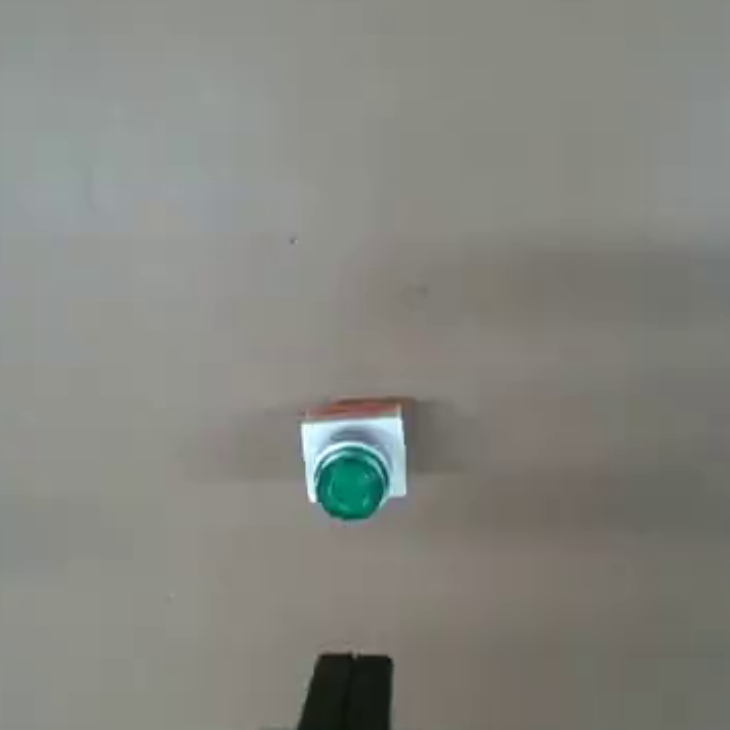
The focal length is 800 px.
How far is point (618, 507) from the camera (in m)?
0.338
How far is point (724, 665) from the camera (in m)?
0.357
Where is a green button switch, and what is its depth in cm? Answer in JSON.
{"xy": [351, 480], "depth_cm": 26.2}
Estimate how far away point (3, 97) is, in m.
0.296
